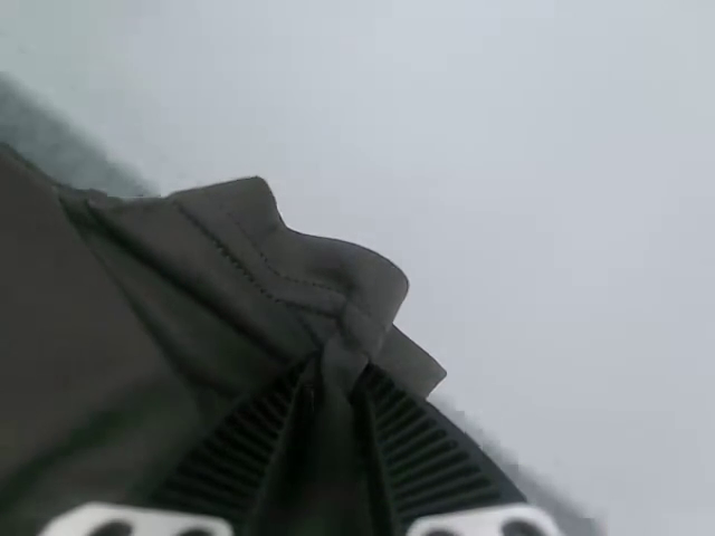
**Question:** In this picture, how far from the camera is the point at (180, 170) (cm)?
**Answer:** About 32.2 cm

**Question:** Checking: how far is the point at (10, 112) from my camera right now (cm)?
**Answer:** About 27.1 cm

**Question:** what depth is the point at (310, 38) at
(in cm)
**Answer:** About 28.9 cm

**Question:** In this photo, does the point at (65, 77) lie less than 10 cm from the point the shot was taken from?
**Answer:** No

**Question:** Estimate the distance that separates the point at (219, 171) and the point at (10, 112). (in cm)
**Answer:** About 11.3 cm

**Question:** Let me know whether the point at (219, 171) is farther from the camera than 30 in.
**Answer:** No

